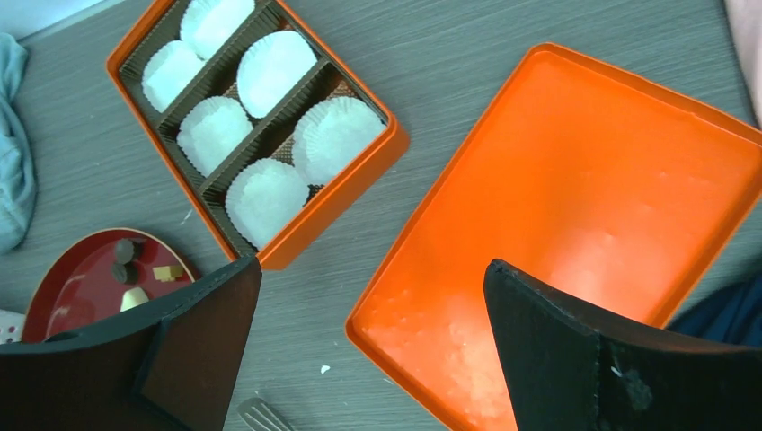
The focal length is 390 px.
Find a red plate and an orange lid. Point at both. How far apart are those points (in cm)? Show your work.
Red plate: at (77, 295), depth ≈ 49.4 cm
Orange lid: at (596, 188), depth ≈ 32.1 cm
Offset across the image ≈ 58.0 cm
Depth offset = 49.4 − 32.1 = 17.3 cm
Total distance = √(offset across the image² + depth offset²) = √(58.0² + 17.3²) = 60.5 cm
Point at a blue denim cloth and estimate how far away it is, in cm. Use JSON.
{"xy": [17, 166], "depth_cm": 53.6}
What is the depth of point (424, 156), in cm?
37.3
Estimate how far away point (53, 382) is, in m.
0.06
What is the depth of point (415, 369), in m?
0.35
